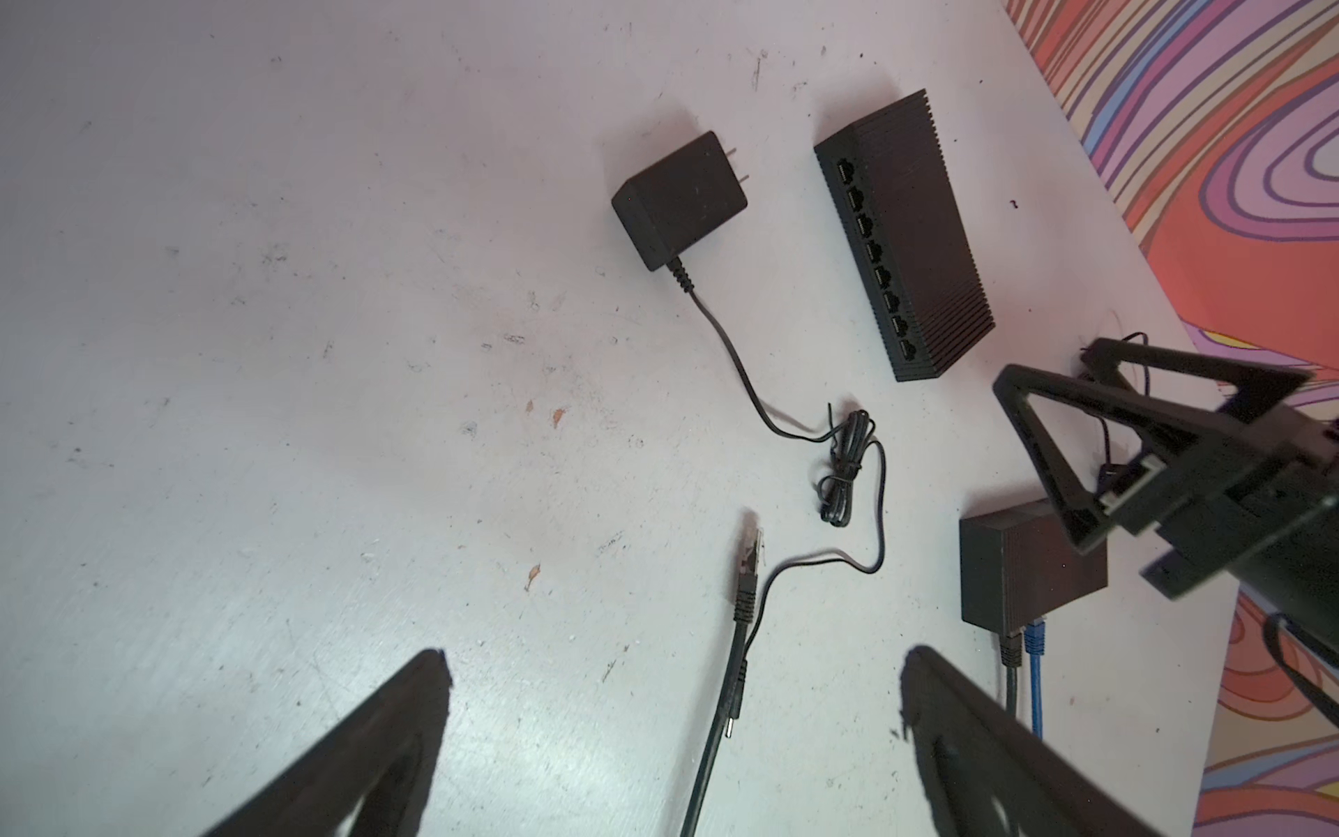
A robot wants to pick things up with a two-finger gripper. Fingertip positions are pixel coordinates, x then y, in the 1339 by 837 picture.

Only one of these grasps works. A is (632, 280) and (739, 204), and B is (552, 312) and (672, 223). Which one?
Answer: A

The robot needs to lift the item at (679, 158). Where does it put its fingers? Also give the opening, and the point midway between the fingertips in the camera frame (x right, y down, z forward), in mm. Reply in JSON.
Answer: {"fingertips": [[613, 145], [739, 256]], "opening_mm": 76, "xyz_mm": [3, -91, 221]}

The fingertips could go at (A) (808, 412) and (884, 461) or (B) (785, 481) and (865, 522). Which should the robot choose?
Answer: B

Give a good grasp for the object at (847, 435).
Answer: [[826, 546], [852, 386]]

